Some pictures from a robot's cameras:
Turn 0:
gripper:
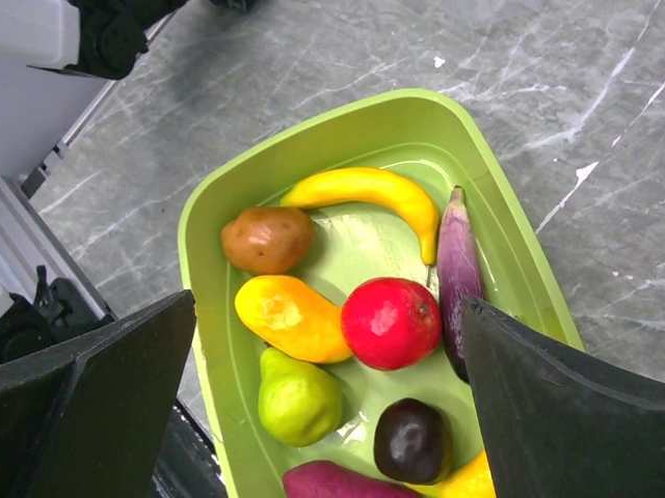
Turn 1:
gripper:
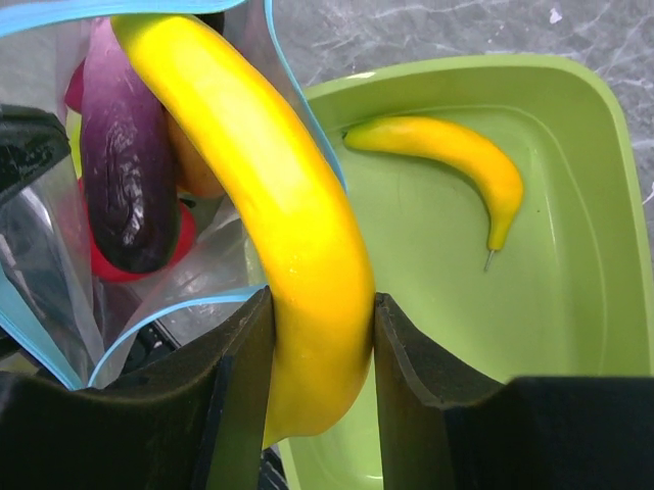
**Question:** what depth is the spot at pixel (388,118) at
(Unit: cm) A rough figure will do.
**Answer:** Around 35cm.

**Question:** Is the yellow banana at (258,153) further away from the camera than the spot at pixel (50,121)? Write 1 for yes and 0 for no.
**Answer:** 0

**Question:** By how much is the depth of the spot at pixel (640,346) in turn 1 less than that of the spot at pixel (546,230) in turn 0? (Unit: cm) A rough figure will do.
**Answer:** 7cm.

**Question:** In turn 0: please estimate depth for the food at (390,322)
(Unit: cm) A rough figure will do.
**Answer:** Around 34cm.

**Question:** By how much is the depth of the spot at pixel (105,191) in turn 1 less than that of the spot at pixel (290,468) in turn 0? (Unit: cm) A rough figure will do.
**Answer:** 18cm.

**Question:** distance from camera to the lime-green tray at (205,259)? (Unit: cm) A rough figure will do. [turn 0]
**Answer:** Around 42cm.

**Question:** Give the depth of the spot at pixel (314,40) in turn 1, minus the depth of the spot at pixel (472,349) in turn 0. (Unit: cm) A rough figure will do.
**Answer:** 24cm.

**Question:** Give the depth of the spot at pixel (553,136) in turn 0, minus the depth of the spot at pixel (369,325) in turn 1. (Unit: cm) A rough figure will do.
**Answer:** 27cm.

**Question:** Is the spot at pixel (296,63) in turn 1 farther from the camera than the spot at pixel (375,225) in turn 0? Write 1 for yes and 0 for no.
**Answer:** 0

